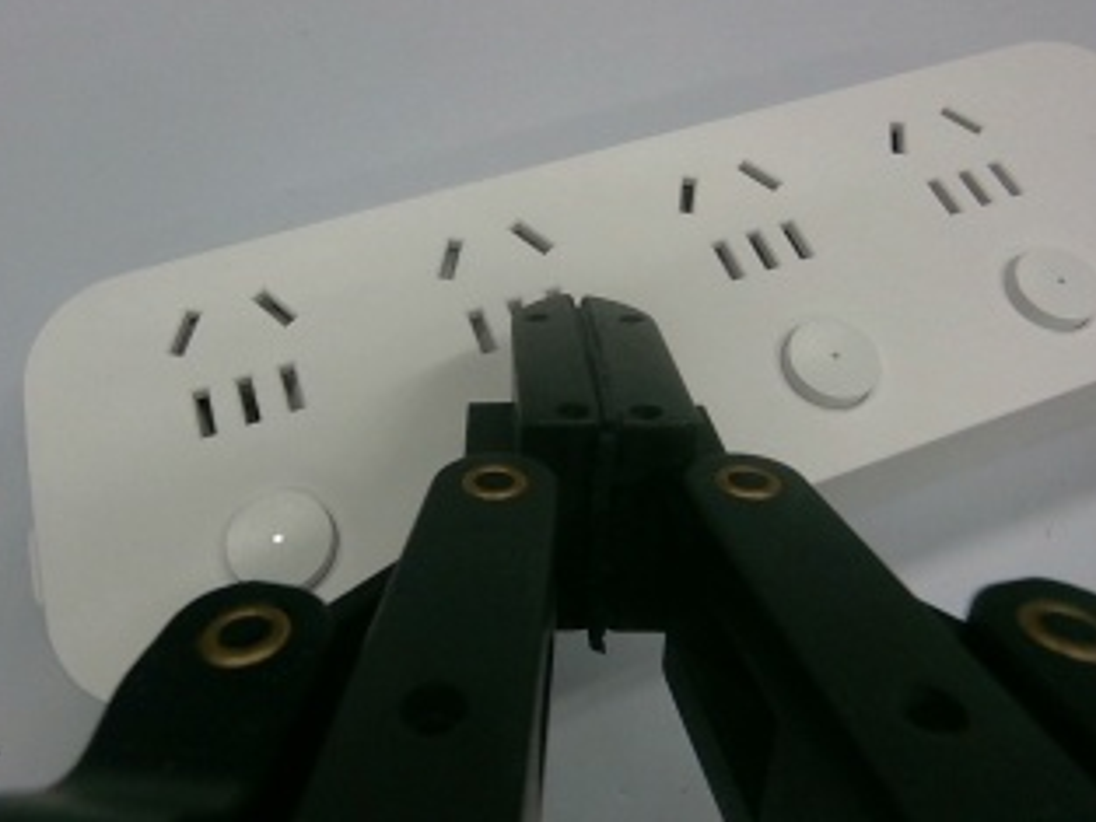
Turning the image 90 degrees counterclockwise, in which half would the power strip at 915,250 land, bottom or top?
top
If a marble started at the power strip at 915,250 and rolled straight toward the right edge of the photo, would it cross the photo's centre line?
no
